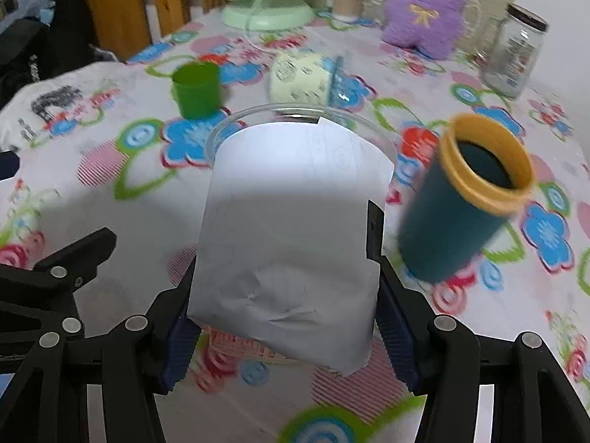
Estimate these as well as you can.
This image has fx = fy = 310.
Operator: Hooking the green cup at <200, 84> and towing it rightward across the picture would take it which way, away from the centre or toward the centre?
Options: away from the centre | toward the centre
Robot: toward the centre
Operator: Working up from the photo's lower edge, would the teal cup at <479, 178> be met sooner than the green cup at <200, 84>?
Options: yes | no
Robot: yes
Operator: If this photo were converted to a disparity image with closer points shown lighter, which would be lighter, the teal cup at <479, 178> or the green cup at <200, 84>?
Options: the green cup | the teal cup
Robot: the teal cup
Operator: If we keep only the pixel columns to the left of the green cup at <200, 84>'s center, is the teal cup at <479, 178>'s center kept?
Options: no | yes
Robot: no
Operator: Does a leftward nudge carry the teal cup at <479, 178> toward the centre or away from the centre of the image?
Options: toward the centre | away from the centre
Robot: toward the centre
